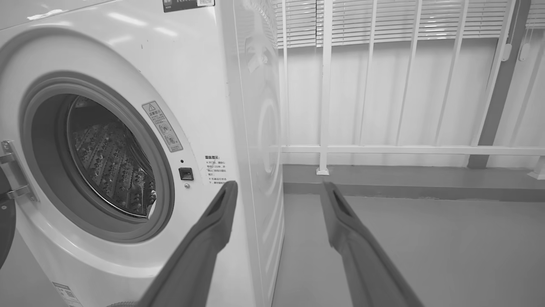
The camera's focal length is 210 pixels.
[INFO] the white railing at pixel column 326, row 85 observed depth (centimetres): 112.5
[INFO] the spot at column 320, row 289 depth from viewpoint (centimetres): 66.5
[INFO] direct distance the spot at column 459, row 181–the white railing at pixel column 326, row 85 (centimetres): 89.8
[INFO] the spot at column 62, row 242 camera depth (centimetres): 48.0
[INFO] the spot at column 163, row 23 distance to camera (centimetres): 25.3
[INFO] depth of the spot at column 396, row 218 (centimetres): 98.6
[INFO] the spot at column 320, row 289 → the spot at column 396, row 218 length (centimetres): 56.4
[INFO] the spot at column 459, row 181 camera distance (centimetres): 110.6
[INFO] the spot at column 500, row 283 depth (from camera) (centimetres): 62.0
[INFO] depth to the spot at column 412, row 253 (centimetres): 78.2
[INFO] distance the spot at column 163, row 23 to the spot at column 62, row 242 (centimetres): 55.8
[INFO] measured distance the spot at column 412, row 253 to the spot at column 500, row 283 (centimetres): 26.0
